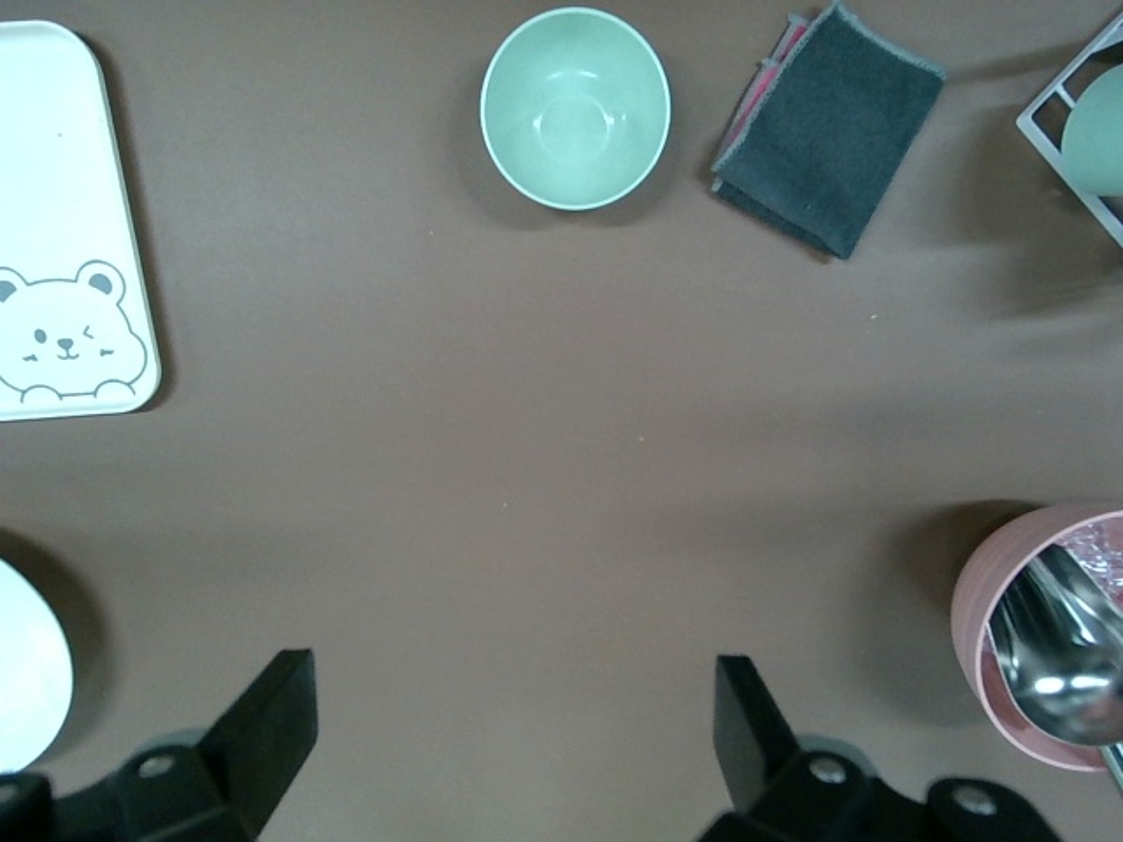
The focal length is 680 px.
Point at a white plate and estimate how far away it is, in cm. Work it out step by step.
Pixel: (76, 323)
Edges: (79, 39), (79, 413)
Apparent span = 413 - 39 = 374 px
Real span ≈ 26.2 cm
Depth = focal length * real span / apparent span = 680 * 26.2 / 374 = 47.6 cm
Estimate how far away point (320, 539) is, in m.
0.540
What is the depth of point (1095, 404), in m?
0.524
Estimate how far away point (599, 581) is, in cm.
55.1
